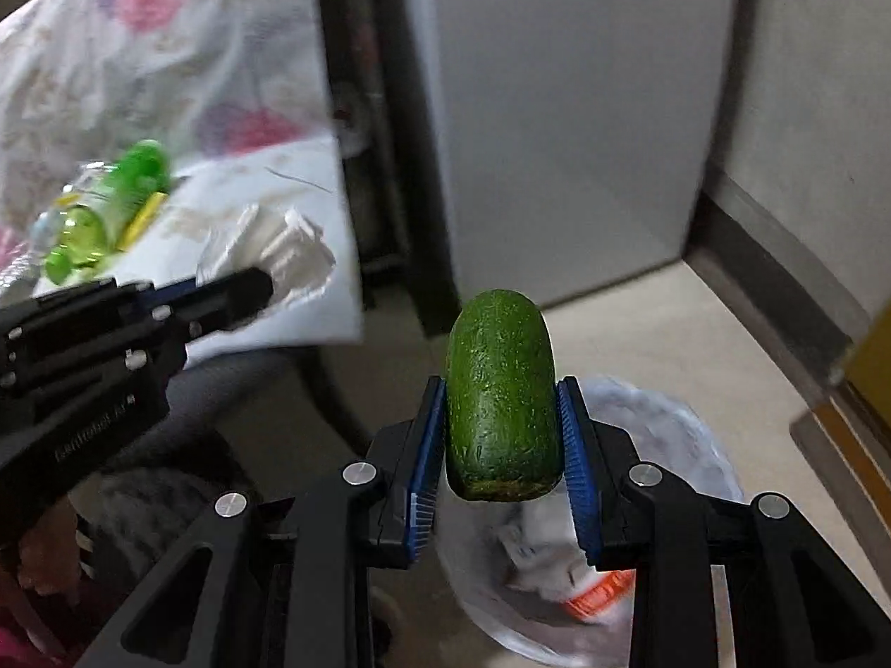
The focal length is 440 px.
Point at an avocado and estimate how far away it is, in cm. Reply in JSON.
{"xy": [501, 409], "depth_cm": 9.8}
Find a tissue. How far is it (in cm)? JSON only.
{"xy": [291, 254], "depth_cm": 17.5}
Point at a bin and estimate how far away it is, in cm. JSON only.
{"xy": [699, 451], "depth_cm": 36.1}
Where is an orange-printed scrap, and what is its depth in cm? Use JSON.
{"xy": [603, 590], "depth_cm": 38.5}
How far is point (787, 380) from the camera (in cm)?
69.3
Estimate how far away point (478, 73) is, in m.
0.482
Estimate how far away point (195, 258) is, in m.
0.266
